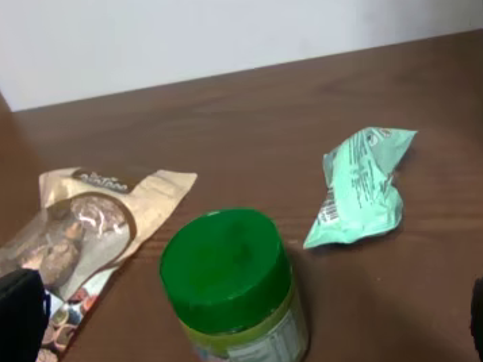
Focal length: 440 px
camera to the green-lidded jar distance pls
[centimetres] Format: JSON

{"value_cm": 21}

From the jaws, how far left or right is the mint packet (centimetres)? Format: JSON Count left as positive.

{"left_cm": -7}

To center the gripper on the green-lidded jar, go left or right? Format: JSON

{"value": "left"}

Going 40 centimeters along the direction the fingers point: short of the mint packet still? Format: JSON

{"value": false}

